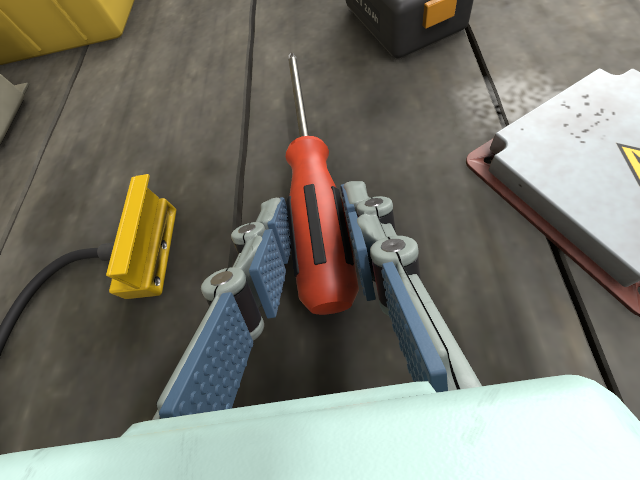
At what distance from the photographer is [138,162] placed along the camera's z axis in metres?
0.270

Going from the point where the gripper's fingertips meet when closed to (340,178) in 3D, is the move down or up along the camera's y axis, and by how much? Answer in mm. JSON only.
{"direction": "up", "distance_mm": 35}

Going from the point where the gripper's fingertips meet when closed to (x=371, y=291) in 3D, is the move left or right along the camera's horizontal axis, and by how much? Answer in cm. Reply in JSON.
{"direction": "right", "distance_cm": 2.2}

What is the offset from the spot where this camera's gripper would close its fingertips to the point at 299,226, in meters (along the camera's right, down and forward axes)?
(-0.008, 0.000, -0.004)

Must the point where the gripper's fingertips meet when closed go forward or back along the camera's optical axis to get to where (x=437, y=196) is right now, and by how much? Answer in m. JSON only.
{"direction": "forward", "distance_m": 0.037}

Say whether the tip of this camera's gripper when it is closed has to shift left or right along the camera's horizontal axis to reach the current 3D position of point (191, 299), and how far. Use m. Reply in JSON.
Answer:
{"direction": "left", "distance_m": 0.079}

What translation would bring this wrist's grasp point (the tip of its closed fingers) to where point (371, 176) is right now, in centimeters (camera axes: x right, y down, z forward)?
(3.7, -3.6, 5.2)

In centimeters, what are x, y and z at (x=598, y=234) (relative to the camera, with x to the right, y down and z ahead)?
(13.7, -0.3, 16.2)

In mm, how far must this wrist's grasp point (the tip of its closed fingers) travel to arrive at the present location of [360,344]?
68

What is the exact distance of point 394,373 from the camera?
168 millimetres

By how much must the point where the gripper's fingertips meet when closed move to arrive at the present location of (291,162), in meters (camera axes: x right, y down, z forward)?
(-0.015, -0.039, 0.028)

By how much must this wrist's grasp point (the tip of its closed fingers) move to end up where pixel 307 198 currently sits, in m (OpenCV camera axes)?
(-0.004, -0.014, -0.001)

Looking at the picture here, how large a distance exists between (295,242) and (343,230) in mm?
25

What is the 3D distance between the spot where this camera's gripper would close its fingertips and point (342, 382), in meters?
0.082

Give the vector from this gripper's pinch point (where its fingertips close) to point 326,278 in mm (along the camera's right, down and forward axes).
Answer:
(5, 25, -21)

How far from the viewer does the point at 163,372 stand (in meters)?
0.190

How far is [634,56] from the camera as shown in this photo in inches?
8.89

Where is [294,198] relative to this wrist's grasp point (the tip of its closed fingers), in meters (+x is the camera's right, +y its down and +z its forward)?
(-0.012, -0.015, 0.005)

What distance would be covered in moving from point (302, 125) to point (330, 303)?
0.393 ft
